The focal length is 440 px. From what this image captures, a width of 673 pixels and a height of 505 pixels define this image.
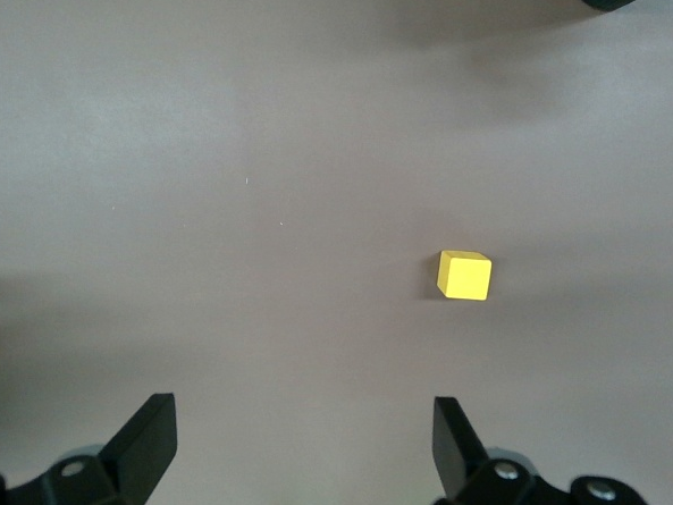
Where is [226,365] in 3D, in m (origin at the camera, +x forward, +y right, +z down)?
(0.596, -0.149, 0.154)

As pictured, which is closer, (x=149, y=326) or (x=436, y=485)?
(x=149, y=326)

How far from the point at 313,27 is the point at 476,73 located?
0.653 ft

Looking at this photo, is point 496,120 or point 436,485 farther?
point 436,485

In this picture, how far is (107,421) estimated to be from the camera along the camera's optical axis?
614 millimetres

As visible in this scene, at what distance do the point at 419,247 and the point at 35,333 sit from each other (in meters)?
0.524

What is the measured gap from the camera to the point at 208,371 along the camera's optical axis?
0.598 metres

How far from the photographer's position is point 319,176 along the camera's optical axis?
54.4 cm

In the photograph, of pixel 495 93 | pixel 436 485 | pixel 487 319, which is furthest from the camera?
pixel 436 485

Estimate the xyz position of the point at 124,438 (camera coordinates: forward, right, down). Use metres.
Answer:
(0.121, -0.059, 0.052)

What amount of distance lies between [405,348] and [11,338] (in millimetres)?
532

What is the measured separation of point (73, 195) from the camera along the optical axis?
0.551 metres

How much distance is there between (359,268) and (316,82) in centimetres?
23.4

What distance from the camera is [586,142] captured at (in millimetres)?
532

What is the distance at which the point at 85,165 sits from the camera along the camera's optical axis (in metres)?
0.543

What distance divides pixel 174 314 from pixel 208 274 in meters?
0.074

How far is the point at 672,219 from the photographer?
1.803 ft

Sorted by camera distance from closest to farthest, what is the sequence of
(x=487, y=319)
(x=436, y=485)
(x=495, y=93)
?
1. (x=495, y=93)
2. (x=487, y=319)
3. (x=436, y=485)

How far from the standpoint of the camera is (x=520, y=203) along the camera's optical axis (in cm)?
54.8

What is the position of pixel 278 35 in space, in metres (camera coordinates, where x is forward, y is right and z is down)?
(0.511, -0.068, -0.255)

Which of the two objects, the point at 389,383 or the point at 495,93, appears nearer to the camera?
the point at 495,93

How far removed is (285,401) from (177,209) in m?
0.295

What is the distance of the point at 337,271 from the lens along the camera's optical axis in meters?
0.568
